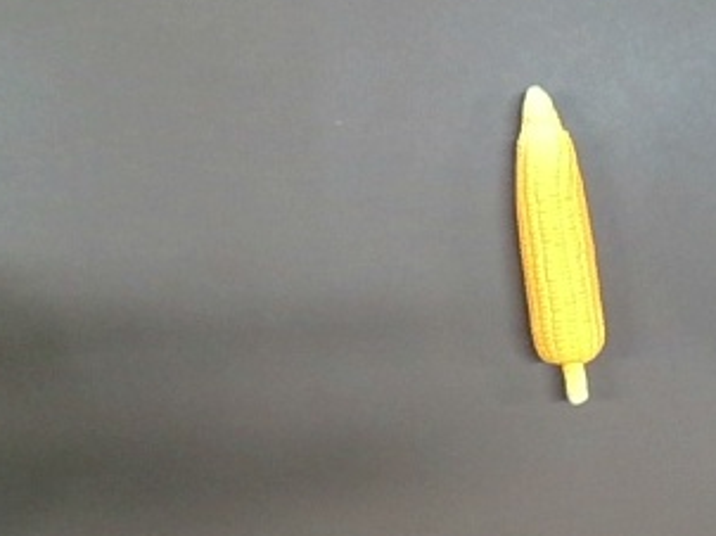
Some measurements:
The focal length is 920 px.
### What's the overall length of the corn in metres? Round it.
It measures roughly 0.21 metres.

### Find the distance between the corn and the camera. Answer in metres. Round it.
Depth: 0.59 metres.

### To pick up the corn, how wide is it across in metres? Round it.
Probably around 0.04 metres.

